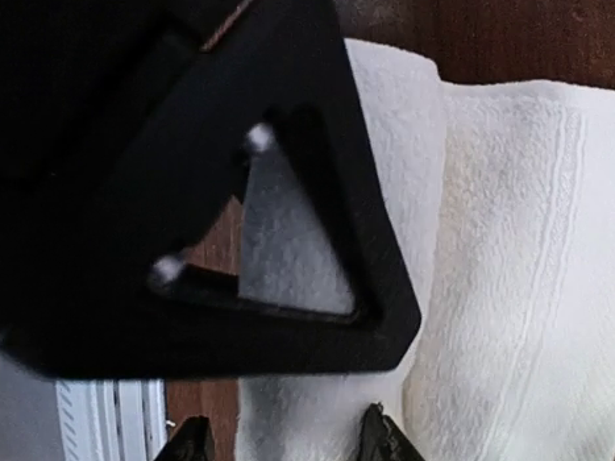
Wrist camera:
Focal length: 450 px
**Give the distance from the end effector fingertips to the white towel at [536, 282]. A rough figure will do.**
7 cm

